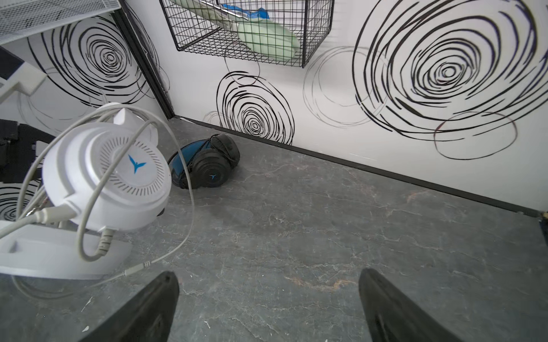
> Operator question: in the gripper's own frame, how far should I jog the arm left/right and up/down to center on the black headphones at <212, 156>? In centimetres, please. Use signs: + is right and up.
[-13.6, -10.3]
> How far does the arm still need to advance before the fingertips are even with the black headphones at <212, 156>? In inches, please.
15.4
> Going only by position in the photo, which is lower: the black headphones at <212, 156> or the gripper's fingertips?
the gripper's fingertips
